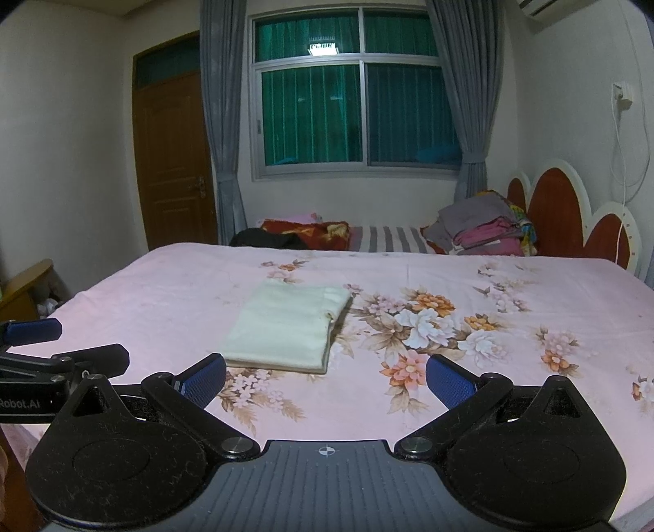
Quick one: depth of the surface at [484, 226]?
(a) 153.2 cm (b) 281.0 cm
(a)
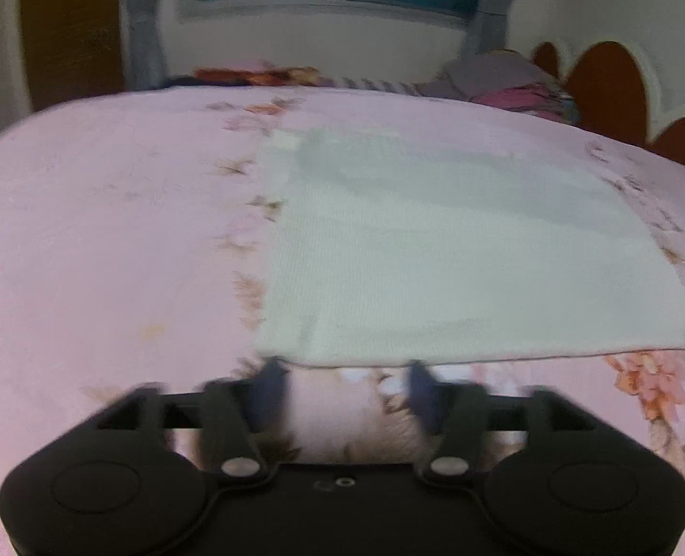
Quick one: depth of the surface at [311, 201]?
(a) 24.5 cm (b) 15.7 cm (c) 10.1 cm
(a)
